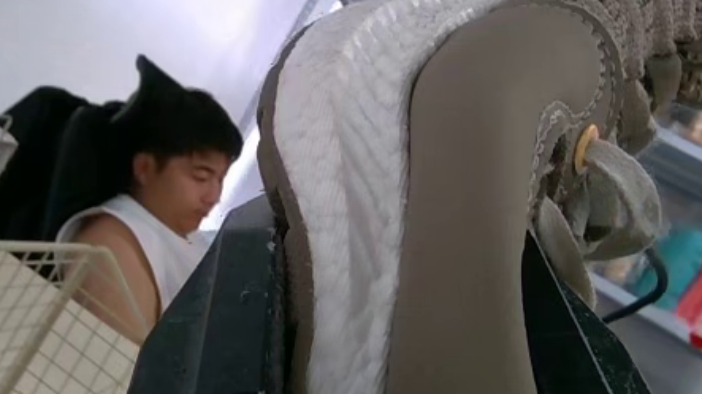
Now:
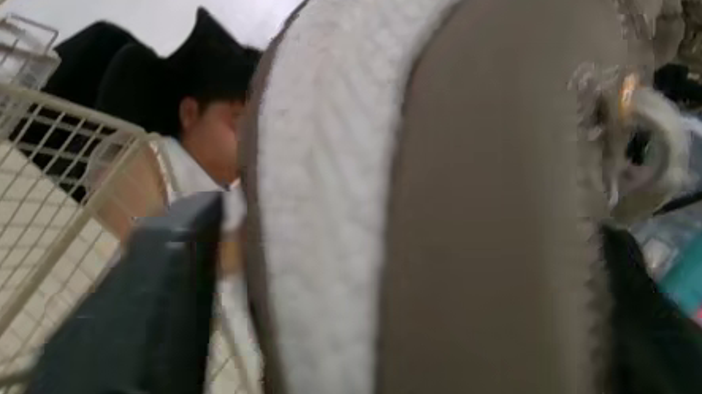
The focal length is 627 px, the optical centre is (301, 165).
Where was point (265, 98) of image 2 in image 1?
moved
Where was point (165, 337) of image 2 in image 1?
on the gripper
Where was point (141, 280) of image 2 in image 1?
on the gripper
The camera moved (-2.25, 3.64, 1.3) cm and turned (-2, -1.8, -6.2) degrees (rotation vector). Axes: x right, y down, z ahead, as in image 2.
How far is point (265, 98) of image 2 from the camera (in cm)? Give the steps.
In image 1: it moved, so can't triangulate
Estimated depth ≈ 7.6 cm
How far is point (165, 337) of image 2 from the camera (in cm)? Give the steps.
In image 1: it moves with the camera, so can't triangulate
Estimated depth ≈ 6.4 cm
